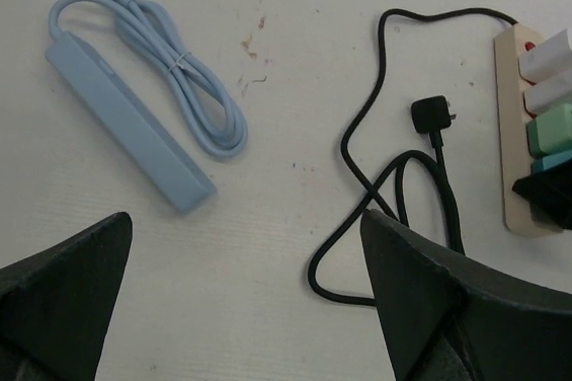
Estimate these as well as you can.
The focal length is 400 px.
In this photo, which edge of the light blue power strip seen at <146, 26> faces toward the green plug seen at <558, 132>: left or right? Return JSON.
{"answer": "right"}
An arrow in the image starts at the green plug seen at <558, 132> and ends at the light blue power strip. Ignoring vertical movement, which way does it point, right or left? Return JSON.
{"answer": "left"}
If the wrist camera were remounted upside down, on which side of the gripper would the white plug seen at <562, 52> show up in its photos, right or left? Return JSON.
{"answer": "left"}
